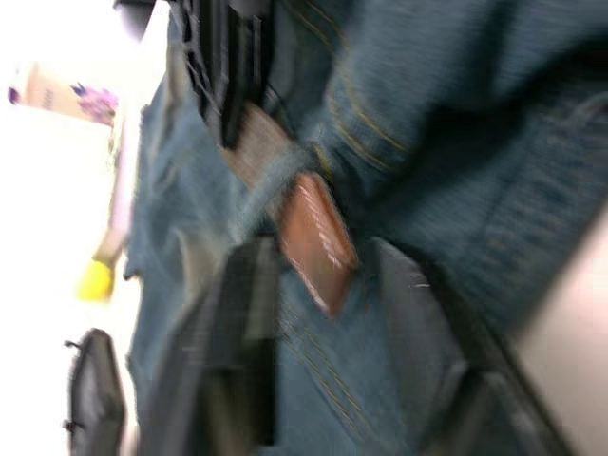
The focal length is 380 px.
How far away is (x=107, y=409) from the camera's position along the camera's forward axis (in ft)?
1.200

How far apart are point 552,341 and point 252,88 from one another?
0.426 feet

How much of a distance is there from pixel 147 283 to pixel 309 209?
0.273 m

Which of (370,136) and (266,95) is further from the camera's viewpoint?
(266,95)

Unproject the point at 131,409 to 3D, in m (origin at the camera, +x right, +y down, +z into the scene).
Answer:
(-0.171, 0.182, 0.377)

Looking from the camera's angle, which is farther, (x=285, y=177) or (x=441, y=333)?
(x=285, y=177)

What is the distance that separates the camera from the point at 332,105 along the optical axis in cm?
10.9

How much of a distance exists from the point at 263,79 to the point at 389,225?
0.085 metres

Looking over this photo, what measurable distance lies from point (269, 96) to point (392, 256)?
0.102 meters

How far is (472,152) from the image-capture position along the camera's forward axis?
0.305 feet

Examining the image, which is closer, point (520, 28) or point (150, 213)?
point (520, 28)

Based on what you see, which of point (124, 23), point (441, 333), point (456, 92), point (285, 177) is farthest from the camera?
point (124, 23)

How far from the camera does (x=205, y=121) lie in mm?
162

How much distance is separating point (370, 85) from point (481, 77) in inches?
1.02

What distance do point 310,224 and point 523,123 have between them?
5.9cm

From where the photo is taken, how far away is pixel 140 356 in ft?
1.085

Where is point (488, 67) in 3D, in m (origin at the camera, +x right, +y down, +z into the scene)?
(0.041, -0.035, 0.081)

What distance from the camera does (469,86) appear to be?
8.3 cm

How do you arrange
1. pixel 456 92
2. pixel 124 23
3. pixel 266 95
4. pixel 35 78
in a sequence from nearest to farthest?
pixel 456 92
pixel 266 95
pixel 35 78
pixel 124 23

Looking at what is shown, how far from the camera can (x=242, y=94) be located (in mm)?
148

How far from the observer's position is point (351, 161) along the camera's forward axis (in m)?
0.105

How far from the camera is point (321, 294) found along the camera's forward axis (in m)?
0.112

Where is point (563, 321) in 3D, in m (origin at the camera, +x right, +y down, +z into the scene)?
(0.054, 0.019, 0.076)
